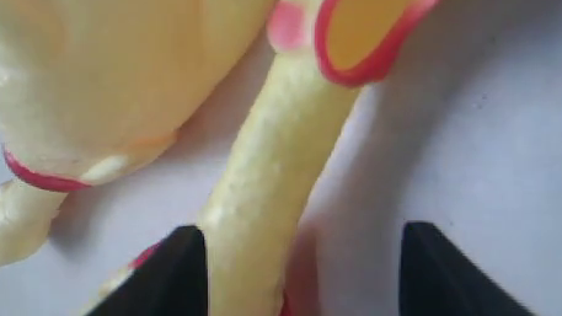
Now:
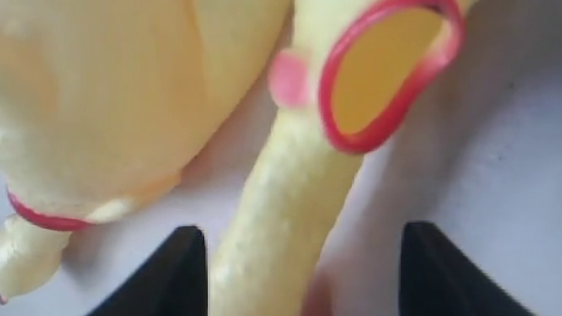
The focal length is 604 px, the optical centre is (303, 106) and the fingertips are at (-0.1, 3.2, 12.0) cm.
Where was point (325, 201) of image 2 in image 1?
[315, 142]
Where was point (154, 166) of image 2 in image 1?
[152, 121]
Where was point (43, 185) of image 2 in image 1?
[43, 134]
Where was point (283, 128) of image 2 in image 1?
[279, 71]
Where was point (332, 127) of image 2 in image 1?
[327, 62]
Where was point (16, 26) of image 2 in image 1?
out of view
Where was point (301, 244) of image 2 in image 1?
[291, 184]
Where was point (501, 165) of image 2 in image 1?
[482, 116]
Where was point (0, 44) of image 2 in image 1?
out of view
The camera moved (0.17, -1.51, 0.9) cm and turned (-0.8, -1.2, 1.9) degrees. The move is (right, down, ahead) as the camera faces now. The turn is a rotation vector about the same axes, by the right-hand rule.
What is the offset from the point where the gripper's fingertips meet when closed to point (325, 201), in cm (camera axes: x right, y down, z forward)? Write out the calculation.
Match in image 1: (315, 142)
Lens distortion: small
Corrected for the turn = (315, 142) rotated by (0.8, 1.2, -1.9) degrees = (329, 133)
Disparity in y = 133 − 201 = -68 px
Pixels from centre = 133 − 106 = 27 px
Depth = (focal length × move down − pixels from centre × move ahead) / disparity = (604 × (-1.51) − 27 × 0.9) / (-68) = (-912.04 − 24.3) / (-68) = -936.34 / (-68) = 13.8 cm
Right of the camera = (x − centre x) × depth / focal length = (325 − 303) × 13.8 / 604 = 0.5 cm
Down from the camera = (y − centre y) × depth / focal length = (201 − 106) × 13.8 / 604 = 2.2 cm
Offset = (right, down, depth) − fingertips = (0.5, 2.2, 13.8) − (-0.1, 3.2, 12.0) = (0.6, -1.0, 1.8) cm
Between the fingers? no
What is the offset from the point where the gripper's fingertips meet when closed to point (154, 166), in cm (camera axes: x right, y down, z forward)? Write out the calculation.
Match in image 1: (152, 121)
Lens distortion: small
Corrected for the turn = (152, 121) rotated by (0.8, 1.2, -1.9) degrees = (166, 117)
Disparity in y = 117 − 166 = -49 px
Pixels from centre = 117 − 106 = 11 px
Depth = (focal length × move down − pixels from centre × move ahead) / disparity = (604 × (-1.51) − 11 × 0.9) / (-49) = (-912.04 − 9.9) / (-49) = -921.94 / (-49) = 18.8 cm
Right of the camera = (x − centre x) × depth / focal length = (154 − 303) × 18.8 / 604 = -4.6 cm
Down from the camera = (y − centre y) × depth / focal length = (166 − 106) × 18.8 / 604 = 1.9 cm
Offset = (right, down, depth) − fingertips = (-4.6, 1.9, 18.8) − (-0.1, 3.2, 12.0) = (-4.5, -1.3, 6.8) cm
Between the fingers? no
